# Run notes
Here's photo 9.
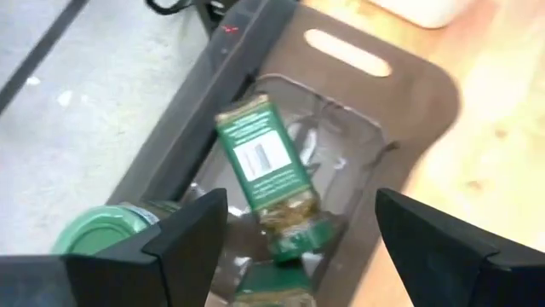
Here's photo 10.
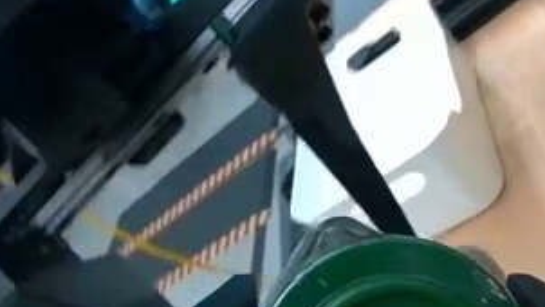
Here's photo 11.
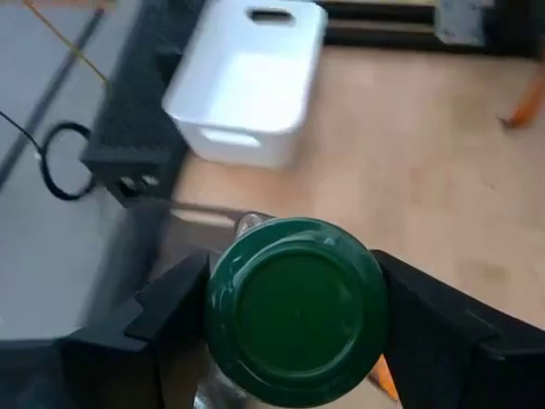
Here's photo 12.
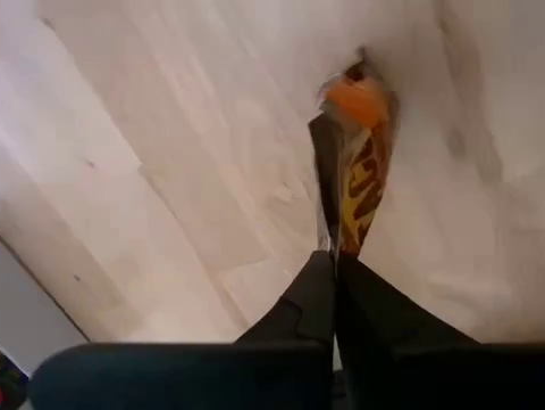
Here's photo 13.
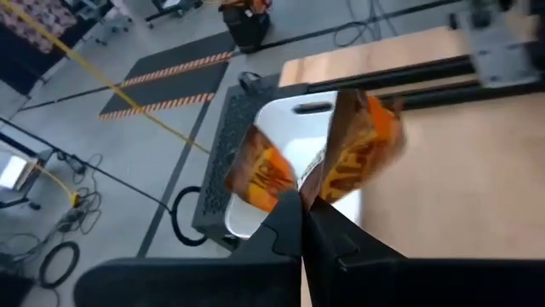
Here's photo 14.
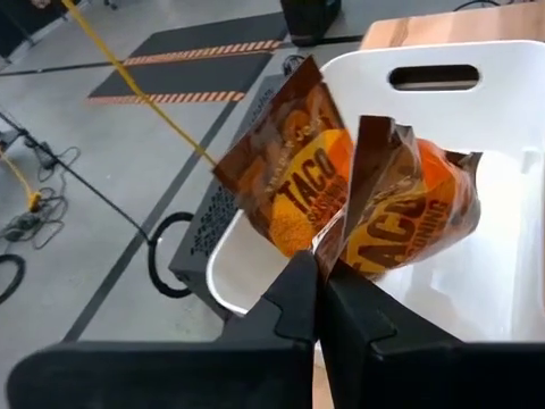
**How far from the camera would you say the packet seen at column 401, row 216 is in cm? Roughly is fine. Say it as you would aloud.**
ten centimetres

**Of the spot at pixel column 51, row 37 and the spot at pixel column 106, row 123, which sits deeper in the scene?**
the spot at pixel column 51, row 37

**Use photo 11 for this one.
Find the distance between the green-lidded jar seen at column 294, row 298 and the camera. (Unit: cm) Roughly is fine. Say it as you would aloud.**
eight centimetres

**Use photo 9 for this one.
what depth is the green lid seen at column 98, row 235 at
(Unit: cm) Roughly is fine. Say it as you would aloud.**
eleven centimetres

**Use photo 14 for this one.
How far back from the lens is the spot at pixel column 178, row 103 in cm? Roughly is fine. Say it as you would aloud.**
two hundred twenty-three centimetres

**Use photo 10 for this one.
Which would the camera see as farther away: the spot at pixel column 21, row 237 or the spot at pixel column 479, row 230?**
the spot at pixel column 479, row 230

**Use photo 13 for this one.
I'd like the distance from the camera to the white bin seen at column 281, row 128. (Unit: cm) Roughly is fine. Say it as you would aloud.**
forty-one centimetres

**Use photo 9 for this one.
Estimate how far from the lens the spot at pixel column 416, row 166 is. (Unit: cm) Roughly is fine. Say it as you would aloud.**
twenty-two centimetres

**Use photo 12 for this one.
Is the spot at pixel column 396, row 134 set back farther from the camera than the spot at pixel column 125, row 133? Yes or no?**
no

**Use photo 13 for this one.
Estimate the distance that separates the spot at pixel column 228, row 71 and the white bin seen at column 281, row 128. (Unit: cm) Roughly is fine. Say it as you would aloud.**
two hundred four centimetres

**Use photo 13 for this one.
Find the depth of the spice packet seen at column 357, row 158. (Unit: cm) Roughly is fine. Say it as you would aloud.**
eleven centimetres

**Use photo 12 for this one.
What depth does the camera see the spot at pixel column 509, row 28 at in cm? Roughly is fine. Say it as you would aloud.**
sixteen centimetres

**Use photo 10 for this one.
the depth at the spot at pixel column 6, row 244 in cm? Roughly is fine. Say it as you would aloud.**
sixteen centimetres

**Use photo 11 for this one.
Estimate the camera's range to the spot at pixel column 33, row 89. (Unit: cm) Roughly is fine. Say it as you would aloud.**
one hundred sixty-eight centimetres

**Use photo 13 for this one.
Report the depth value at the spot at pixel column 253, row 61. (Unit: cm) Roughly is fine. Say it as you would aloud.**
two hundred twenty-two centimetres

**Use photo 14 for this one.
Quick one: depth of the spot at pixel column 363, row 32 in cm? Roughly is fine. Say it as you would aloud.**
two hundred seven centimetres

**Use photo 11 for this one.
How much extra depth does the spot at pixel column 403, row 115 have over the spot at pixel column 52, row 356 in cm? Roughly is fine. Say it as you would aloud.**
forty-one centimetres

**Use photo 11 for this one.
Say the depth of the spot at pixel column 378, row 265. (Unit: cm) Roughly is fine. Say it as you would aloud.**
nine centimetres

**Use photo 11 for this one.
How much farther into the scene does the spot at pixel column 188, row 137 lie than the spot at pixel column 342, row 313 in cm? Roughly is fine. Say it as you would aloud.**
thirty centimetres

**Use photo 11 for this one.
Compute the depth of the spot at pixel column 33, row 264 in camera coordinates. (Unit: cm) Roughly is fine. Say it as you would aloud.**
one hundred twenty-eight centimetres

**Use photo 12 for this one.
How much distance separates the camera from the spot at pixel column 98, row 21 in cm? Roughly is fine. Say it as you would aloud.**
twenty centimetres

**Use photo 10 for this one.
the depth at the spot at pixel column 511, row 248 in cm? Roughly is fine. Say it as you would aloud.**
thirty-six centimetres

